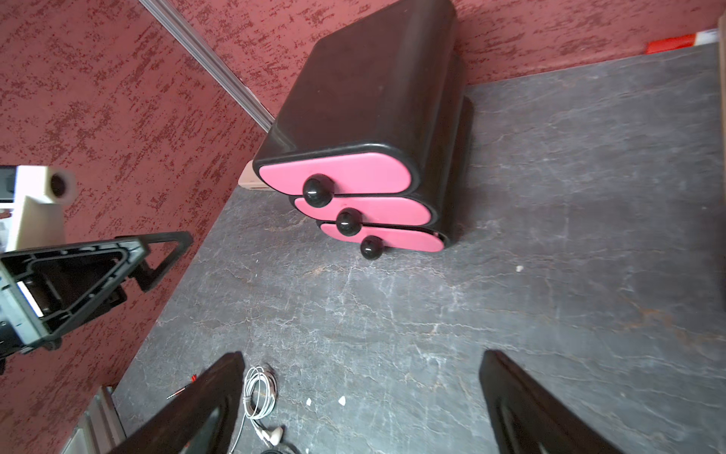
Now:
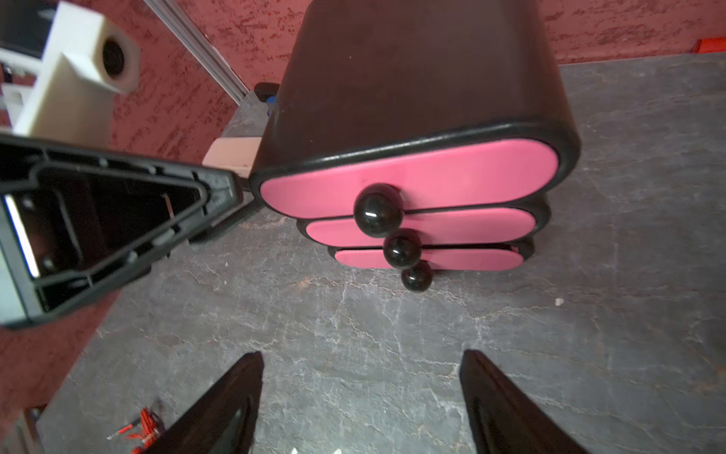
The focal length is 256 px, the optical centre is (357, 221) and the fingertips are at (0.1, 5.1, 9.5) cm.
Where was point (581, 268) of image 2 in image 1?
[538, 240]
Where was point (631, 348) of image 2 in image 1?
[575, 300]
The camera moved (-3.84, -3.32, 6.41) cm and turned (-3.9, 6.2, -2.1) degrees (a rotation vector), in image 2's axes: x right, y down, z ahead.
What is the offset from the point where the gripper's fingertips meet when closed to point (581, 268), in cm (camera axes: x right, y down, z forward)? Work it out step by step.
Same point in image 1: (538, 240)
Lens distortion: small
Without the rotation = (538, 240) rotated by (3.9, -6.2, 2.1) degrees = (498, 228)
Disparity in x = 498 - 581 = -83 px
Pixels from centre = 498 - 357 = 141 px
Depth = (focal length * move right - pixels from centre * move ahead) / disparity = (256 * (-3.84) - 141 * 6.41) / (-83) = (-983.04 - 903.81) / (-83) = -1886.85 / (-83) = 22.7 cm
Right of the camera ~ 19.9 cm
Down from the camera ~ 3.9 cm
Offset = (right, down, depth) - fingertips = (19.9, 3.9, 22.7) - (0.1, 5.1, 9.5) = (19.8, -1.2, 13.2) cm
Would closing now pinch that exact spot? no
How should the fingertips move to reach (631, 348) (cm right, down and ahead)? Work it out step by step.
Same point in image 1: (575, 300)
Lens distortion: small
Without the rotation = (575, 300) rotated by (3.9, -6.2, 2.1) degrees = (525, 283)
Disparity in x = 525 - 631 = -106 px
Pixels from centre = 525 - 357 = 168 px
Depth = (focal length * move right - pixels from centre * move ahead) / disparity = (256 * (-3.84) - 168 * 6.41) / (-106) = (-983.04 - 1076.88) / (-106) = -2059.92 / (-106) = 19.4 cm
Right of the camera ~ 20.9 cm
Down from the camera ~ 9.0 cm
Offset = (right, down, depth) - fingertips = (20.9, 9.0, 19.4) - (0.1, 5.1, 9.5) = (20.8, 3.9, 9.9) cm
Would closing now pinch that exact spot? no
